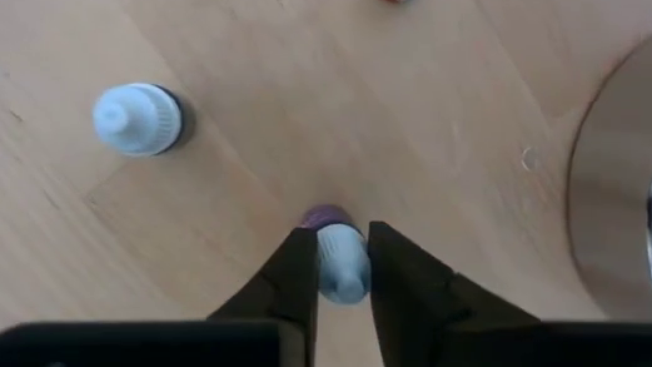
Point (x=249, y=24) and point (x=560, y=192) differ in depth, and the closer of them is point (x=249, y=24).
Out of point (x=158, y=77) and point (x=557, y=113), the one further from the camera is point (x=557, y=113).
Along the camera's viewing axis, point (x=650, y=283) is 13 cm out.
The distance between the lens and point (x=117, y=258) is 13 cm.
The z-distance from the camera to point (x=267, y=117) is 14 cm.
